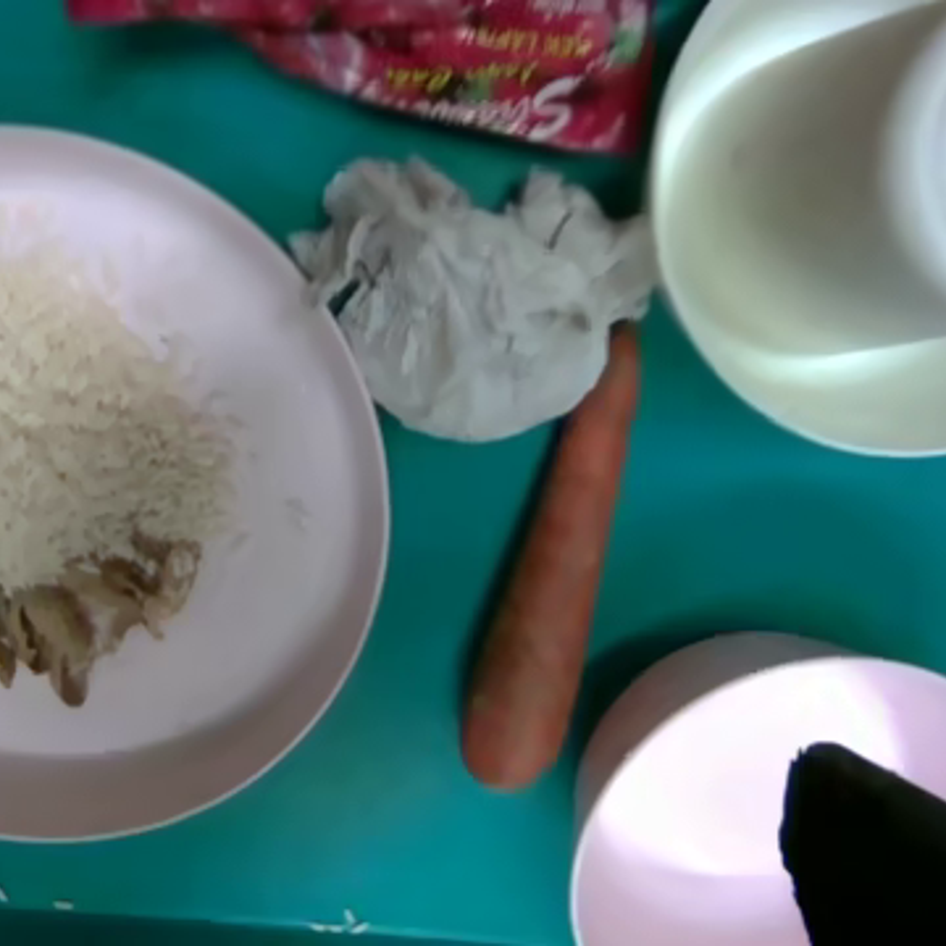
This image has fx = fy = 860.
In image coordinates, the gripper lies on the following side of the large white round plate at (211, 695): right.
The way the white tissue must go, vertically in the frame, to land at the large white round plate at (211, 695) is down.
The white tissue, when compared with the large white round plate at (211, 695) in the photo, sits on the right.
